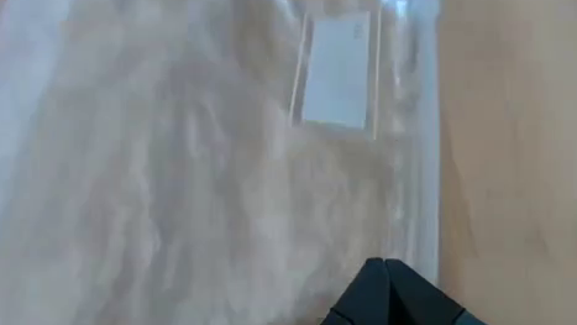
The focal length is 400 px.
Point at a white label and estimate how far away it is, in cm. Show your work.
Location: (336, 88)
Opposite edges: (309, 63), (367, 71)
Size in the image = √((367 - 309)² + (71 - 63)²) = 59 px
Physical size ≈ 2.0 cm
Depth = focal length · physical size / size in the image = 400 · 2.0 / 59 = 13.6 cm
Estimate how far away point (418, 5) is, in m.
0.142
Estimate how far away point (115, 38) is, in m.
0.138
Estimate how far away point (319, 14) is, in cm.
14.1
